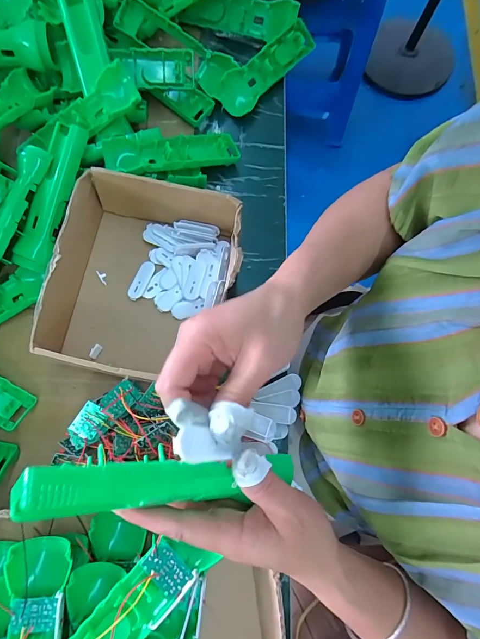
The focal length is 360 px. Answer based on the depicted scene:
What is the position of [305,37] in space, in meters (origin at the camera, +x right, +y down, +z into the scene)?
(0.088, -0.392, 0.539)

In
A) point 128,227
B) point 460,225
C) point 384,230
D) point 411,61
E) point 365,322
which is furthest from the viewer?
point 411,61

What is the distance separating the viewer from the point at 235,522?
0.674ft

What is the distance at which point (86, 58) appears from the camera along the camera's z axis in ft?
1.354

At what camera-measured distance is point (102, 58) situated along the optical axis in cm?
41.4

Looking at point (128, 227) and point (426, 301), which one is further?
point (128, 227)

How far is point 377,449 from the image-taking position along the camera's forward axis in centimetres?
26.8

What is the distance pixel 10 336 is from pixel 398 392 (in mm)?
396

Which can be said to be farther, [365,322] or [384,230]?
[384,230]

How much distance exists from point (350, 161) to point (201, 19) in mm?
1194

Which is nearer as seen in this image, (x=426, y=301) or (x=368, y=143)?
(x=426, y=301)

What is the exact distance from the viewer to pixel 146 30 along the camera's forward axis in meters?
0.490

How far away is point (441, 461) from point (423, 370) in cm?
5.9

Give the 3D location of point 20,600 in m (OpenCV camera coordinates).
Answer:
(-0.178, 0.229, 0.259)

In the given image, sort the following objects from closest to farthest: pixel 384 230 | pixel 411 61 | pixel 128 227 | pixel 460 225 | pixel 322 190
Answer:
pixel 460 225
pixel 384 230
pixel 128 227
pixel 322 190
pixel 411 61

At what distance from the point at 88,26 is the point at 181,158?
0.543ft

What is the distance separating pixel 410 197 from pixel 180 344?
0.211 meters

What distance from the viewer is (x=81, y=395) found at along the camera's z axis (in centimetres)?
37.7

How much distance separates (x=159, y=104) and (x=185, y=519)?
19.46 inches

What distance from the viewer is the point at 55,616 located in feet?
0.853

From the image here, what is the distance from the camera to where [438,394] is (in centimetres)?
24.3

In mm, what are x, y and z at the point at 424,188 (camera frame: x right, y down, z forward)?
(135, -95, 283)

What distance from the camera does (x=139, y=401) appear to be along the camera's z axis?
1.131 ft
